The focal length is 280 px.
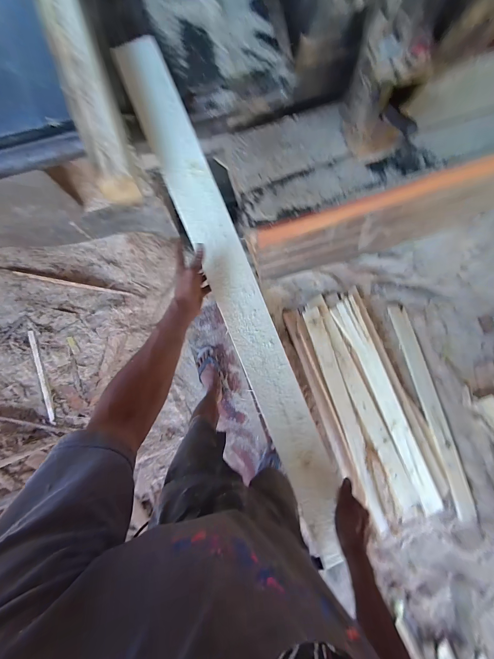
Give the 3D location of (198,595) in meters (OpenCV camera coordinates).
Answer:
(-0.034, 0.187, 0.198)

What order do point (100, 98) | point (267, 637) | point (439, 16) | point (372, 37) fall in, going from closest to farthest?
point (267, 637), point (100, 98), point (372, 37), point (439, 16)

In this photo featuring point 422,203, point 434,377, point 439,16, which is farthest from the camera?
point 434,377

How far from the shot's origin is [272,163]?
2.835 ft

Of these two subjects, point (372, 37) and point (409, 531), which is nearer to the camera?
point (372, 37)

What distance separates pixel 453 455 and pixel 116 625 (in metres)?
1.773

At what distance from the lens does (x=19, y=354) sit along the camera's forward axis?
1123 mm

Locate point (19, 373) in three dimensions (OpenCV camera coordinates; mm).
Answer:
(-915, 177, 1130)

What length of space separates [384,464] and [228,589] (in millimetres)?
1442

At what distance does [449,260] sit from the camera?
5.065 ft

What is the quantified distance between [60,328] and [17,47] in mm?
868

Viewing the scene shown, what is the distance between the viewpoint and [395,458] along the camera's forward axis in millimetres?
1387

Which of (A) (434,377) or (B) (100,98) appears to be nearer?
(B) (100,98)

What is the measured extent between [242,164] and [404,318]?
3.922 ft

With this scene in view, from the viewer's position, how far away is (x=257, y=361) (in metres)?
0.575

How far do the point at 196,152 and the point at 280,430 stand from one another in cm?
59.7

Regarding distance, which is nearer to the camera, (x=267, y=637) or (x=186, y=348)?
(x=267, y=637)

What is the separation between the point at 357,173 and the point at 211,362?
2.964 feet

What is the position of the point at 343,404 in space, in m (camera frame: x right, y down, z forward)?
(0.487, 0.379, 1.414)

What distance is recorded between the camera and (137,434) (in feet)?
1.232

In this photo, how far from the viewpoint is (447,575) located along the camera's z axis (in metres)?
1.392

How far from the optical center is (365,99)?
703 mm

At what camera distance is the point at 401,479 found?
1376 mm
